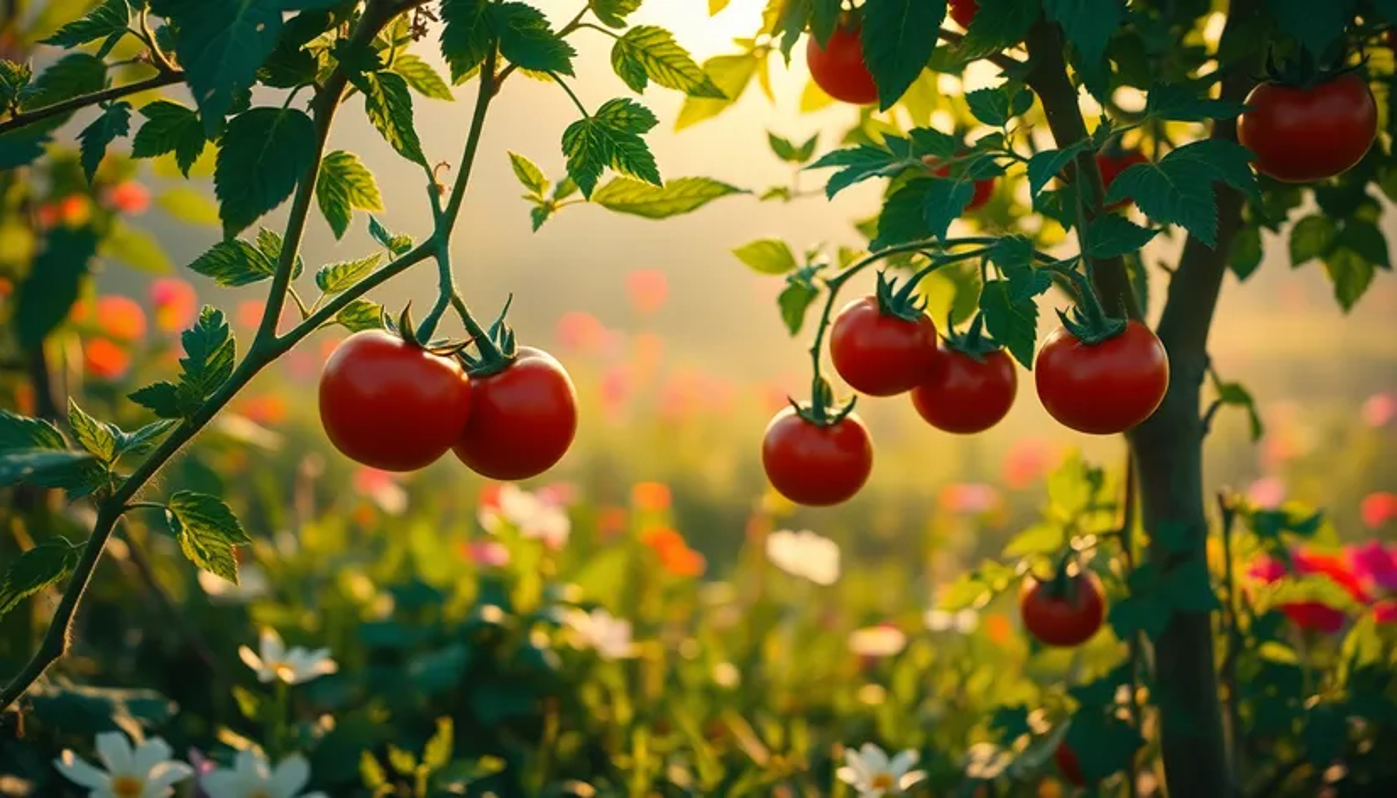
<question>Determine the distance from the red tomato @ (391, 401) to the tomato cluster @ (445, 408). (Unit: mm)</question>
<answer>roughly 27 mm</answer>
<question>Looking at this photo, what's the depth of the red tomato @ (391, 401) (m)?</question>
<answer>The red tomato @ (391, 401) sits about 0.773 m away.</answer>
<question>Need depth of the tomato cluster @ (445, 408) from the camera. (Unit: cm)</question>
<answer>78.9 cm from the camera.</answer>
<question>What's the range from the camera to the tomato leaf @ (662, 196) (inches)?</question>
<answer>The camera is 35.4 in from the tomato leaf @ (662, 196).</answer>
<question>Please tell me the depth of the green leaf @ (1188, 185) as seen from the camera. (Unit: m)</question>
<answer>Roughly 0.811 m from the viewpoint.</answer>
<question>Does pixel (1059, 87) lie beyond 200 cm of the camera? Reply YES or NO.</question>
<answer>NO</answer>
